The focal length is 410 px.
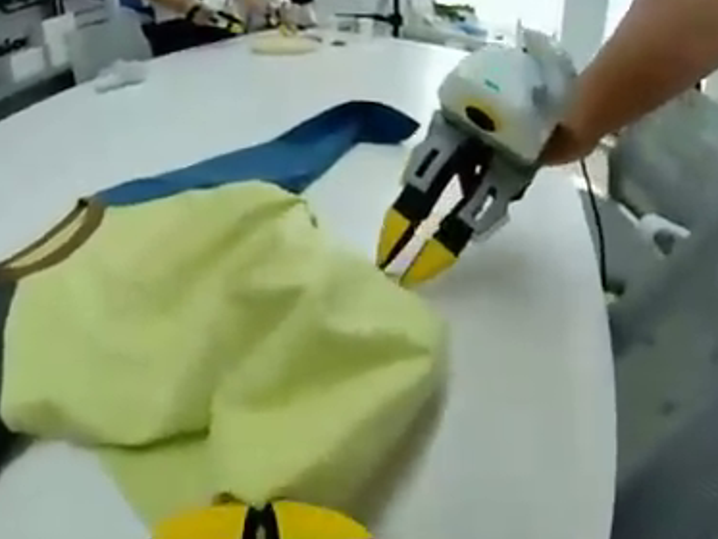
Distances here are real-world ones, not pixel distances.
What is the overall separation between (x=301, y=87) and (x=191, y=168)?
0.421 metres

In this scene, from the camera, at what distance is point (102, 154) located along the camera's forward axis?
461 mm

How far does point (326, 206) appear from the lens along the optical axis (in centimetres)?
38.8

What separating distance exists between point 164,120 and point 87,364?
49.4 cm

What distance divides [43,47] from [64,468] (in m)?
2.458

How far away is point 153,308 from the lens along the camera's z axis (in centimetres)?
24.5

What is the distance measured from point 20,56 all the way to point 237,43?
4.415 feet

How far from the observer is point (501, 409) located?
235mm

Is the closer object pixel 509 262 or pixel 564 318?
pixel 564 318

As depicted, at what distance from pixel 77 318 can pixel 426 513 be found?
10.06 inches

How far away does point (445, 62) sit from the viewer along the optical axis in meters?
1.255

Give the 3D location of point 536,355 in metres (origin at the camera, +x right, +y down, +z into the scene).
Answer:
(0.131, 0.057, 0.275)

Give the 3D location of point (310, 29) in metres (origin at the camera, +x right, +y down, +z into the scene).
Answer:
(-0.167, -1.167, 1.739)

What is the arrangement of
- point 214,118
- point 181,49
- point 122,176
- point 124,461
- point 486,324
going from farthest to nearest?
point 181,49
point 214,118
point 122,176
point 486,324
point 124,461

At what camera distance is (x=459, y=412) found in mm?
229

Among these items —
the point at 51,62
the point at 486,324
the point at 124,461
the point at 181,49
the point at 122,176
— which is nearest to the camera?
the point at 124,461

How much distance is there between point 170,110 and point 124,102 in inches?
6.25

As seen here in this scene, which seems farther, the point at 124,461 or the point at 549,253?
the point at 549,253

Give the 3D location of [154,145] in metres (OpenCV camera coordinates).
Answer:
(-0.264, -0.176, 0.485)

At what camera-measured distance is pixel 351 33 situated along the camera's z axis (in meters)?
1.699

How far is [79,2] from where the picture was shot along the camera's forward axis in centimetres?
191.0

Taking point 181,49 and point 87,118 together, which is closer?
point 87,118

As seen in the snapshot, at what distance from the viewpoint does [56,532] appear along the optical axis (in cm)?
12.9
